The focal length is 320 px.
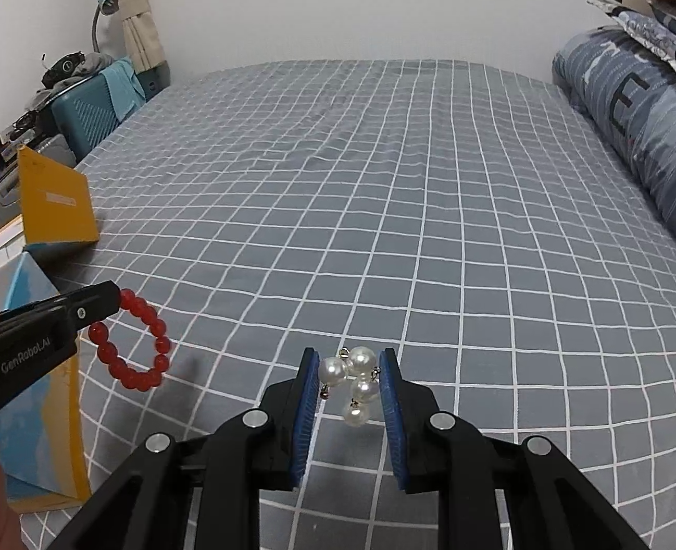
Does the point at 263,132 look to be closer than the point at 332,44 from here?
Yes

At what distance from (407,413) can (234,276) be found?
0.293 m

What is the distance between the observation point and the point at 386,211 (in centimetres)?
40.3

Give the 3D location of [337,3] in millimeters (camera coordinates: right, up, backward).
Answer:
(-13, 842, -731)

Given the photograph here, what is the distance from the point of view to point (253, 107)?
0.740 metres

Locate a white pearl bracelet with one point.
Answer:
[354,384]

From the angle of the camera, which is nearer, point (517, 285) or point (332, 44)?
point (517, 285)

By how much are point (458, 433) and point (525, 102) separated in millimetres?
875

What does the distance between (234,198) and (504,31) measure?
0.922 metres

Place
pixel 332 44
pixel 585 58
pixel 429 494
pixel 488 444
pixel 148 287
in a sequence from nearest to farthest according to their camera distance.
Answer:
1. pixel 488 444
2. pixel 429 494
3. pixel 148 287
4. pixel 585 58
5. pixel 332 44

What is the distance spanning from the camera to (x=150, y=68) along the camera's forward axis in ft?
2.903

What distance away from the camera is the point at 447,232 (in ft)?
1.202

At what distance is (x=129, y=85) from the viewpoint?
0.849m

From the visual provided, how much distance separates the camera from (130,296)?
0.165 metres

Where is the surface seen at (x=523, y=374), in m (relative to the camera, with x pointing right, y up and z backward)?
(0.153, -0.082, -0.225)

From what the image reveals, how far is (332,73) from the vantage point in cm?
80.8

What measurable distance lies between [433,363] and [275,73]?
967 millimetres

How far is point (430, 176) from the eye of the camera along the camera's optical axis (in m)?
0.463
